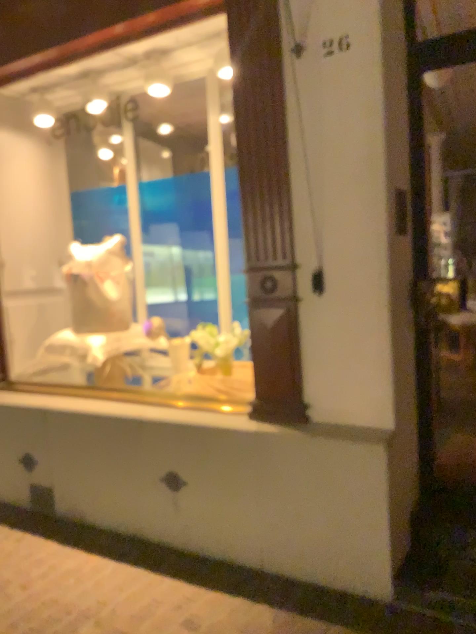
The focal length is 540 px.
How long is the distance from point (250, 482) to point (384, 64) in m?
1.98

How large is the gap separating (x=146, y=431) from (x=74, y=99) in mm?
2439

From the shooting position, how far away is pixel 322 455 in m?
2.34

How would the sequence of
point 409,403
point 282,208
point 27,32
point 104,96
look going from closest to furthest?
point 282,208 → point 409,403 → point 27,32 → point 104,96

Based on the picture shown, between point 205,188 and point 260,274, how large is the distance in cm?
134

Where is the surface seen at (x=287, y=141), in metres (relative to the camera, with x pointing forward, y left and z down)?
(2.41, -0.23, -0.76)

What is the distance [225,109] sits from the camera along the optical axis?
3.38 meters

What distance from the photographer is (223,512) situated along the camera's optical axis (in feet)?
8.65

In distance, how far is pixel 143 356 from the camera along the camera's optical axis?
3713 millimetres

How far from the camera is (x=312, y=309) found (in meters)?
2.45

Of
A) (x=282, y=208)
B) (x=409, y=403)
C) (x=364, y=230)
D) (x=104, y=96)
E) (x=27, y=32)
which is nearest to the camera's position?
(x=364, y=230)

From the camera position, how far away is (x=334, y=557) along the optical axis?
2350 mm

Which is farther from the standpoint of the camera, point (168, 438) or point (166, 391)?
point (166, 391)

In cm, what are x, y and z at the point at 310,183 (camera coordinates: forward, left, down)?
(238, -32, -56)

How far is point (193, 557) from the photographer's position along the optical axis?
2734 mm

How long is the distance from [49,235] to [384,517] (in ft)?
10.6

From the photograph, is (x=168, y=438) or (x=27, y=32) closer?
(x=168, y=438)

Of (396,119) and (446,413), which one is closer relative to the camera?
(396,119)

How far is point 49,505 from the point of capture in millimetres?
3271

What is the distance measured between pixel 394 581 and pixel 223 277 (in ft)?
6.80

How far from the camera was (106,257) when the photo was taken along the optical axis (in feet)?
12.1

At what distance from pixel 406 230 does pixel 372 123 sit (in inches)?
22.7

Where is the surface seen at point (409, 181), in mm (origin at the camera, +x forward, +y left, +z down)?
(2551, -814, -612)
